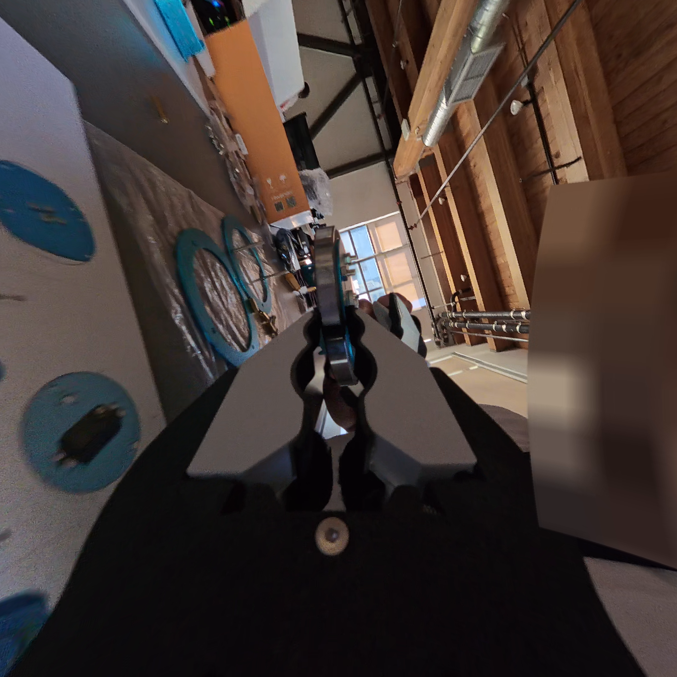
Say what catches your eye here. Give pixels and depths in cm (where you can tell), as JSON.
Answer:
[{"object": "white sheet", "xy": [40, 329], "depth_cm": 9.1}, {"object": "grey table", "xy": [121, 73], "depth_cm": 19.0}, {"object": "clear plastic bag", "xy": [161, 234]}, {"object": "orange box", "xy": [256, 128], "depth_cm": 49.2}]

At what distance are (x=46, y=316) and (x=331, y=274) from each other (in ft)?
0.333

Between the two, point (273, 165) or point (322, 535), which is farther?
point (273, 165)

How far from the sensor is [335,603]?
4.2 centimetres

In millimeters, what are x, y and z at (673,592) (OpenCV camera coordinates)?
(215, 164, 183)

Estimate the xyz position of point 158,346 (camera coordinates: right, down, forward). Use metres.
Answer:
(-0.091, 0.004, 0.143)

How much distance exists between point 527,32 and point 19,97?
4.411m

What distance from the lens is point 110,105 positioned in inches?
6.55

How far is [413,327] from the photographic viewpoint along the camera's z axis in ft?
0.832

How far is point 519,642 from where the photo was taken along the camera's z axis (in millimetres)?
39

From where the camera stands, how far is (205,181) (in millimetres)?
283

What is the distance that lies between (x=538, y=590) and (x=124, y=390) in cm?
13.8

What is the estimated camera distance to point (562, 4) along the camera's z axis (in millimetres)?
2290

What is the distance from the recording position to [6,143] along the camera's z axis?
9.8cm

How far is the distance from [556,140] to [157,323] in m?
4.121

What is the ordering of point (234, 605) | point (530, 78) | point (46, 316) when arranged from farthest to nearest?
1. point (530, 78)
2. point (46, 316)
3. point (234, 605)

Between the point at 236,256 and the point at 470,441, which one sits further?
the point at 236,256

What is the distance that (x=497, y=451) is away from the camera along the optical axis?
6.8 cm
